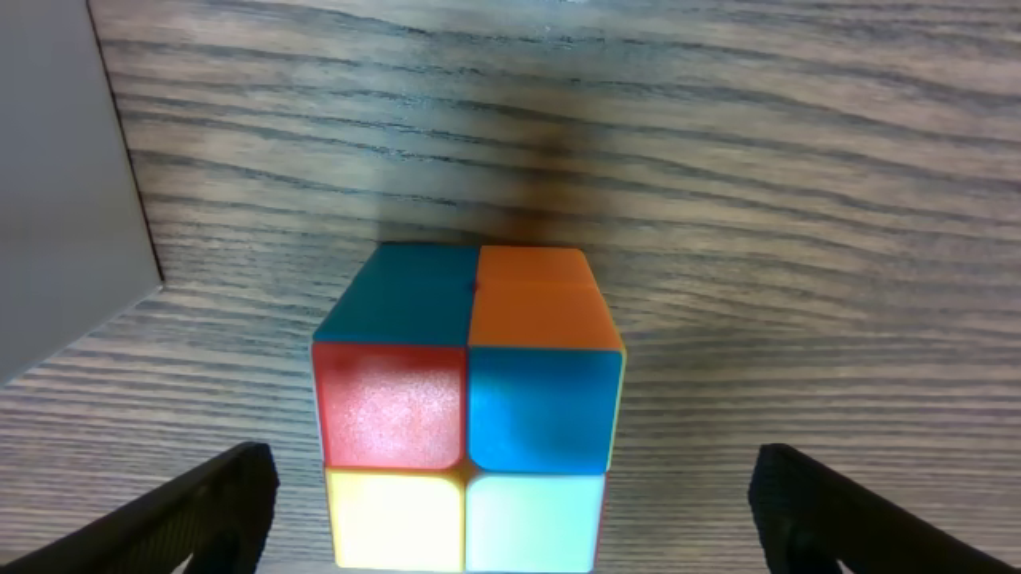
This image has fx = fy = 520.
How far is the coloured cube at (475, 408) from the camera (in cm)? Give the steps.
Physical span ≈ 4.8 cm
Edges: (318, 405), (616, 411)
Span in the image = sqrt((616 - 318)^2 + (411 - 405)^2) = 298 px
Depth = focal length * physical span / span in the image = 520 * 4.8 / 298 = 8.4 cm
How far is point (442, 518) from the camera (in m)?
0.092
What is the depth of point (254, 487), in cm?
9.0
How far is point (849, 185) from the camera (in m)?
0.121
